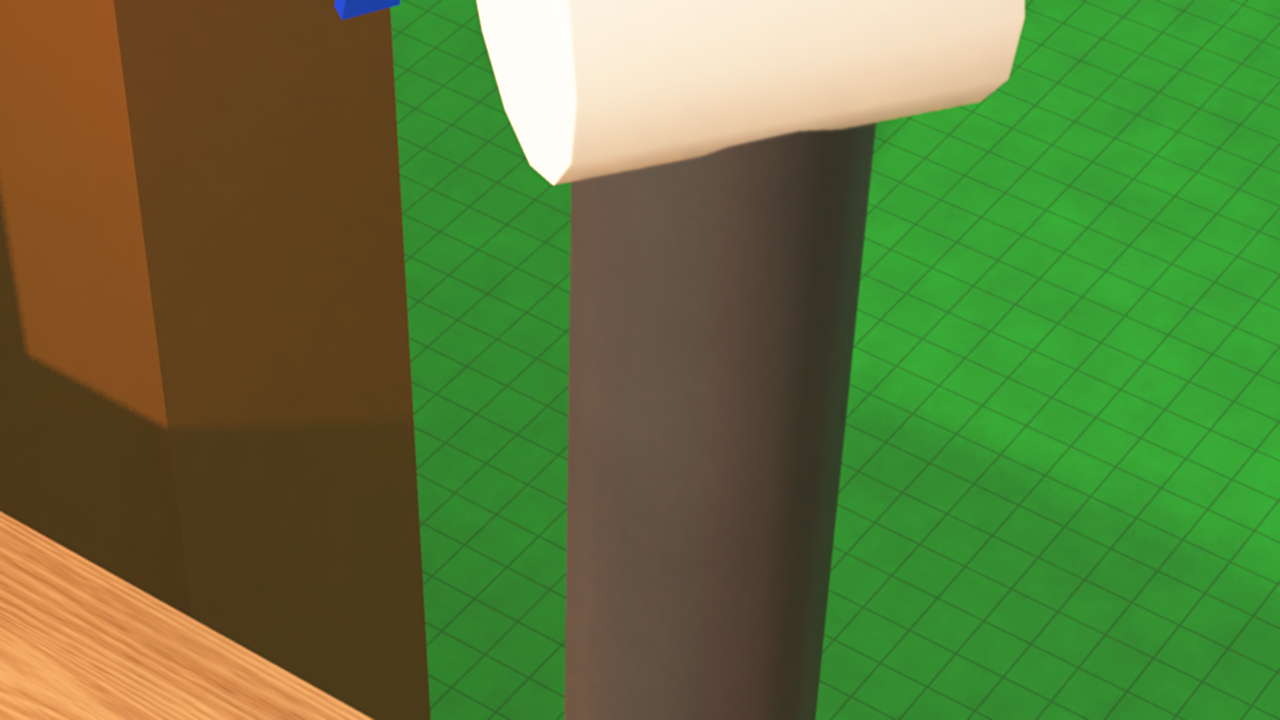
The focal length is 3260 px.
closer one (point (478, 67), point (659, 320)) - Point (659, 320)
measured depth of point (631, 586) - 0.84 meters
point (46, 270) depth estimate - 1.70 meters
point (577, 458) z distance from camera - 0.83 meters
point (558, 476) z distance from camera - 2.52 meters
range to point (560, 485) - 2.51 meters
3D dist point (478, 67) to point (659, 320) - 2.16 meters
